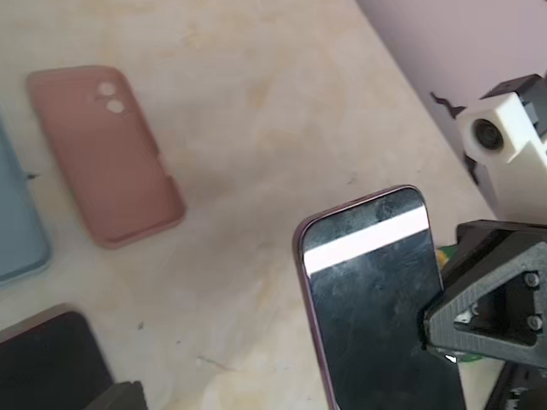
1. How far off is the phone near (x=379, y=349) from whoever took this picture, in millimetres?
Somewhere near 194 millimetres.
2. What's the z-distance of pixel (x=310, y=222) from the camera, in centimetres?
Pixel (x=310, y=222) sits about 18.1 centimetres away.
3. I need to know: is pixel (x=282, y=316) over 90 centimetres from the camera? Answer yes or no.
No.
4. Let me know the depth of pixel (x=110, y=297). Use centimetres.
Approximately 33.8 centimetres.
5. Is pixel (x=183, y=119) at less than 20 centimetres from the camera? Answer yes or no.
No.
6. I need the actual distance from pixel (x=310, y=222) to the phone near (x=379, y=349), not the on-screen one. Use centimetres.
I'd say 6.6 centimetres.
